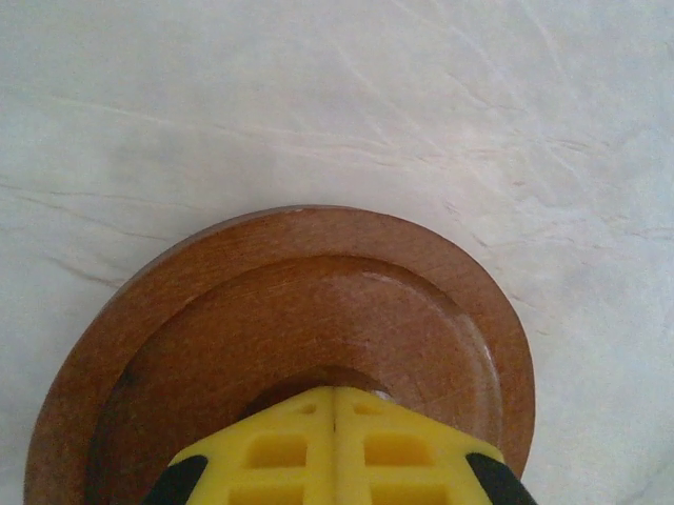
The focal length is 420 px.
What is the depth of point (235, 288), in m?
0.08
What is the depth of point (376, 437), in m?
0.07
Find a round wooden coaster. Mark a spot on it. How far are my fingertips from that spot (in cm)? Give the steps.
Where the fingertips would meet: at (334, 410), depth ≈ 9.3 cm
Round wooden coaster: at (279, 294), depth ≈ 7.9 cm
Ahead = object depth − fingertip depth = 7.9 − 9.3 = -1.4 cm
Right of the fingertips ≈ -1.1 cm
Down from the fingertips ≈ -2.8 cm
Distance = √(ahead² + right² + down²) = √((-1.4)² + (-1.1)² + (-2.8)²) = 3.3 cm
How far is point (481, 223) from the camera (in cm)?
10.2
